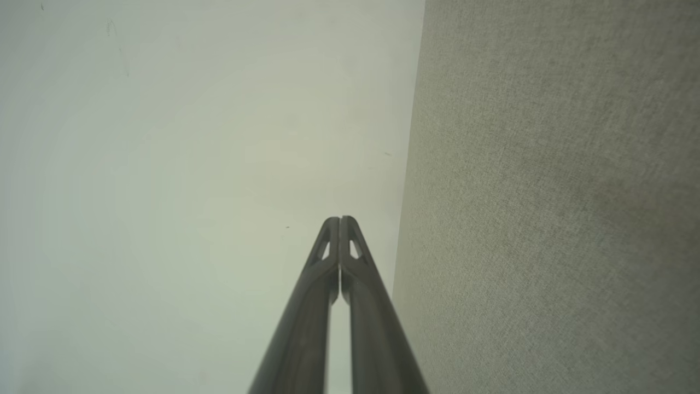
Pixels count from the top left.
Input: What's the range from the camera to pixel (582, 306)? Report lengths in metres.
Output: 0.13 m
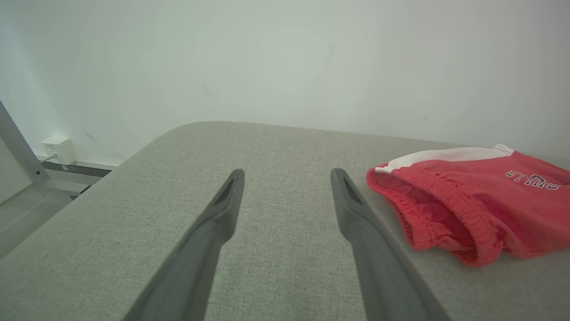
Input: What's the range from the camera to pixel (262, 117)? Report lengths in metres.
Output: 0.61 m
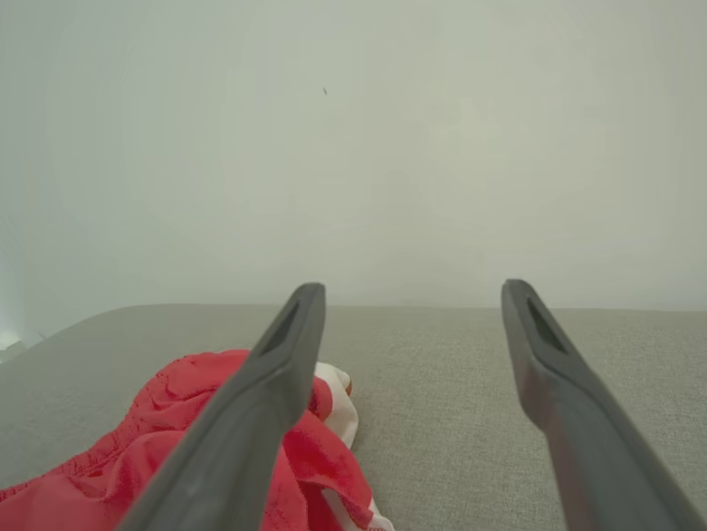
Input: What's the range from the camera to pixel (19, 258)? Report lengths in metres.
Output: 1.06 m
